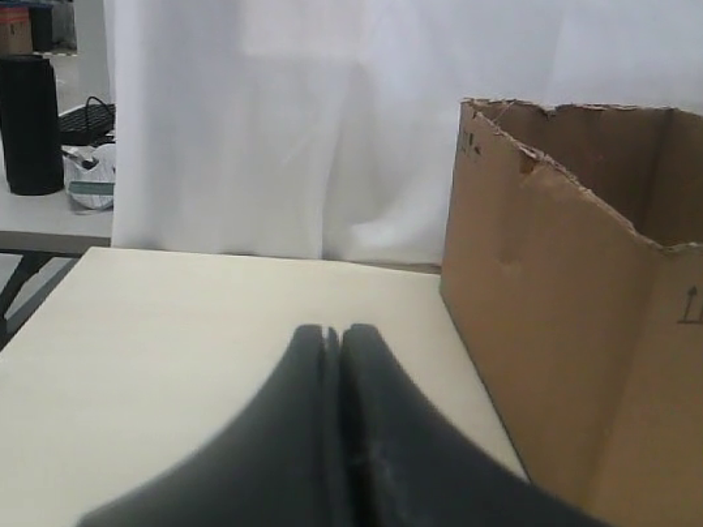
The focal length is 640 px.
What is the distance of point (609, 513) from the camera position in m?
0.368

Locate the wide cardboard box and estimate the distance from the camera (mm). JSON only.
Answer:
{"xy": [582, 338], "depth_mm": 360}

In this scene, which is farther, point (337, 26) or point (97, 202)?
point (97, 202)

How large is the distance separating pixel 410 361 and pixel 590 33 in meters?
0.360

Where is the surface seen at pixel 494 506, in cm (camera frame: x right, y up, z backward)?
(1.4, -2.3, -6.4)

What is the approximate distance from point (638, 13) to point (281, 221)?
0.405 m

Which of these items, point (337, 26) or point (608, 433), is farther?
point (337, 26)

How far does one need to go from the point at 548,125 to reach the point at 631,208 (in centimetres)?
12.9

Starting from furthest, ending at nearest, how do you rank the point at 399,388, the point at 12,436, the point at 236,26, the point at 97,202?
the point at 97,202
the point at 236,26
the point at 12,436
the point at 399,388

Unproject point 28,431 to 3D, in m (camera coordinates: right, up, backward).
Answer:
(-0.216, -0.111, -0.437)

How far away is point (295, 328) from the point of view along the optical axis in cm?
57.7

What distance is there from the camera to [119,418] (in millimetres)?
454

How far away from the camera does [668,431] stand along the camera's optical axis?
0.342m

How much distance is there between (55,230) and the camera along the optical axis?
0.739m

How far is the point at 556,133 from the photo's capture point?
1.971 ft

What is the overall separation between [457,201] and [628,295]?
28.3cm

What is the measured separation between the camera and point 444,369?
536 mm

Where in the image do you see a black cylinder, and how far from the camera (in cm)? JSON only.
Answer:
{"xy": [28, 121], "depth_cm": 79.9}

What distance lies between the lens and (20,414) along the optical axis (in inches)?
17.76
